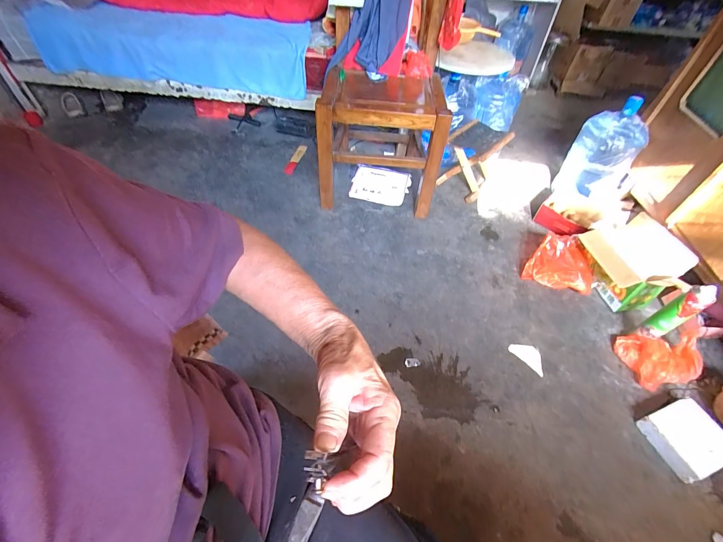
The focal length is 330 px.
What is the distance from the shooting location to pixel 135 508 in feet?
0.619

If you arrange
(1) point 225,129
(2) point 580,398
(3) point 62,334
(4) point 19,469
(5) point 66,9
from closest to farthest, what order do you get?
(4) point 19,469 → (3) point 62,334 → (2) point 580,398 → (5) point 66,9 → (1) point 225,129

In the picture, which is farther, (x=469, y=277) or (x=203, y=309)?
(x=469, y=277)

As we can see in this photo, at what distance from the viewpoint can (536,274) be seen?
126.3cm

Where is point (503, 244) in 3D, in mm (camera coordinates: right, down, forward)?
(618, -114, 1403)

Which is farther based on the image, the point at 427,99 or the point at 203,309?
the point at 427,99

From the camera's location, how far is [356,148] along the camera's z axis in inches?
71.17

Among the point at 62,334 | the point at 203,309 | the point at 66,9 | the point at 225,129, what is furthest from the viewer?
the point at 225,129

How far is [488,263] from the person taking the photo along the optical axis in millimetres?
1351

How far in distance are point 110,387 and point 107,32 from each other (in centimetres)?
172.1

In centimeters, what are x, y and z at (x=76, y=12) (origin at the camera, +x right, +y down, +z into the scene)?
(-110.4, -100.5, 129.8)

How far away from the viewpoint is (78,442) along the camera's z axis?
6.89 inches

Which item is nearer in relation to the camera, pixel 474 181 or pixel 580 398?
pixel 580 398

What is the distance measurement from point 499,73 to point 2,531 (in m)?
1.741

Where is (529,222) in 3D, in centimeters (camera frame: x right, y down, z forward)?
(77.6, -22.4, 148.9)

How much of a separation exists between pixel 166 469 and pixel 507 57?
5.494 feet

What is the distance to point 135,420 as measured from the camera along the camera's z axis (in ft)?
0.660

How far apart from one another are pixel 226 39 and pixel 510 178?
152.4cm

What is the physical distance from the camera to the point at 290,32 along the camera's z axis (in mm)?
1422

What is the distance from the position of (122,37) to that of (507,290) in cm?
181.7

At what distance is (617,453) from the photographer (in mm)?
913

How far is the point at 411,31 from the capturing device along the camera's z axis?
55.14 inches

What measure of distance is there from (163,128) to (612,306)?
227.8cm
